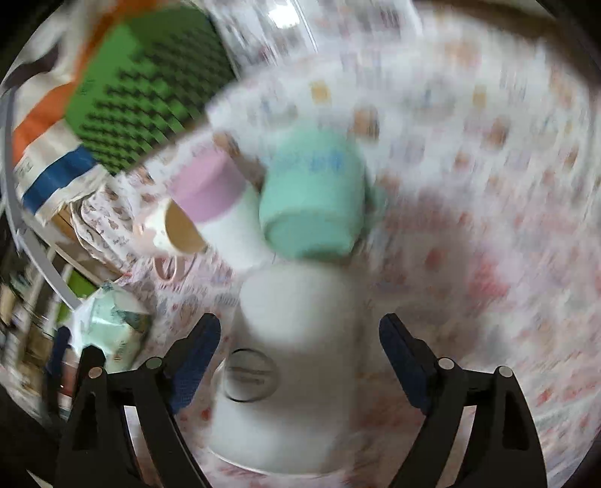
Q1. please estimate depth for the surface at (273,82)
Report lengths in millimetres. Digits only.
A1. 159

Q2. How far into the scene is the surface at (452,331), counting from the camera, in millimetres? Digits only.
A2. 141

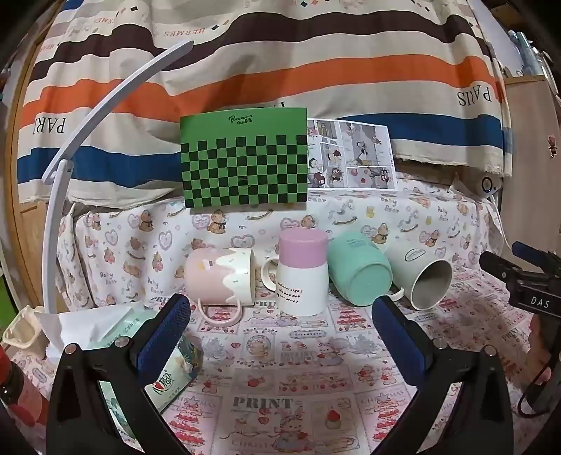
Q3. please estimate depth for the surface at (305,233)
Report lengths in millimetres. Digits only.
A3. 281

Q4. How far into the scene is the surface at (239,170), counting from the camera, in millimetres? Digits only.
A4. 275

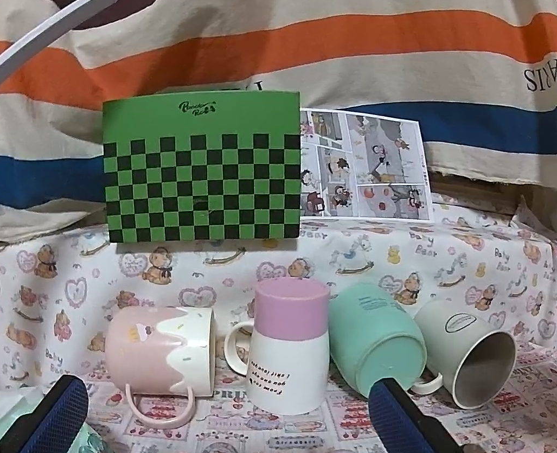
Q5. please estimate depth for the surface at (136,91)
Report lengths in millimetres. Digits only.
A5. 328

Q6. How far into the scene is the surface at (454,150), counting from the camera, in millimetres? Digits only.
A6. 441

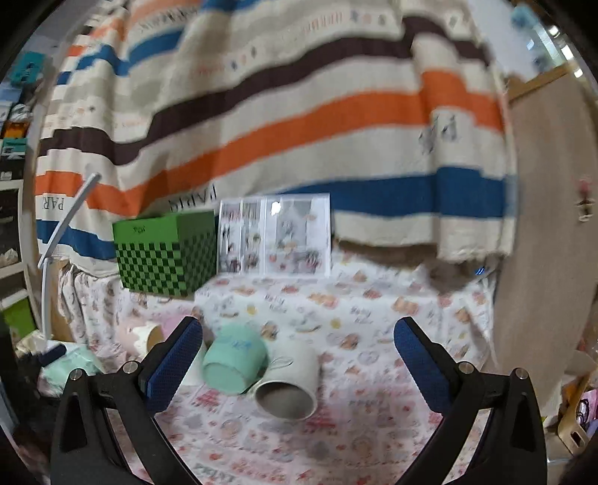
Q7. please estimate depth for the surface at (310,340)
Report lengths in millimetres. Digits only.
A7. 354

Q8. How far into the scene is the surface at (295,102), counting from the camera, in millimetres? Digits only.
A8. 371

